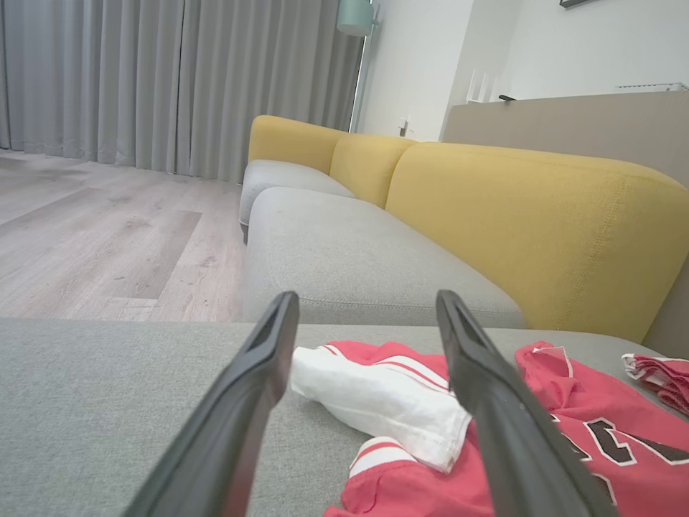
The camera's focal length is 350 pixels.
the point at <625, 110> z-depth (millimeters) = 929
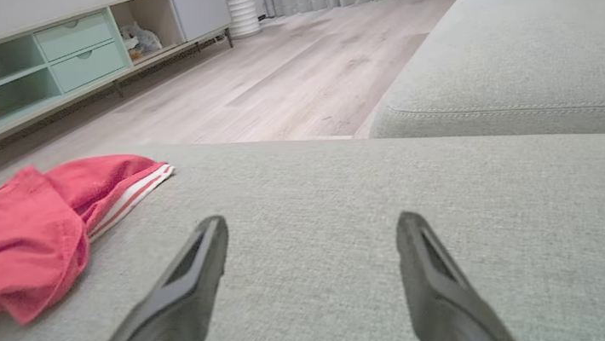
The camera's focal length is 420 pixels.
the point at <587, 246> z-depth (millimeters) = 202
